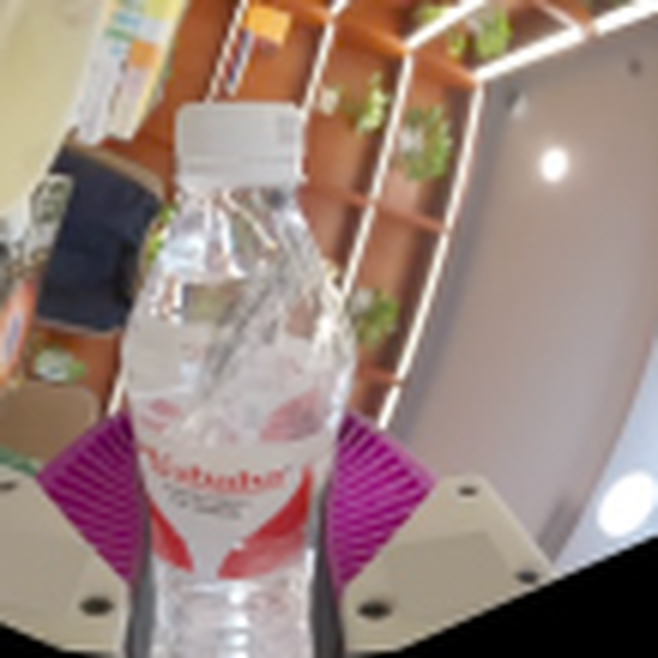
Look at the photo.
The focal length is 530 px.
The spot at pixel (x=353, y=15) — depth? Reply in plain English.
It's roughly 2.20 metres from the lens.

What's the depth to the spot at pixel (x=582, y=69)? Reply in plain English.
I'd say 2.00 metres.

Now find how far the spot at pixel (x=353, y=15) is from the spot at pixel (x=377, y=220). Reply in plain English.
Somewhere around 1.01 metres.

How far into the scene is the spot at pixel (x=268, y=498), counting from the camera? Reply in plain English.
It's roughly 0.11 metres from the lens.

Under 1.1 metres from the camera, the spot at pixel (x=522, y=45)?
No

Would the spot at pixel (x=220, y=153) be more than 0.07 metres from the camera in this shot?
Yes

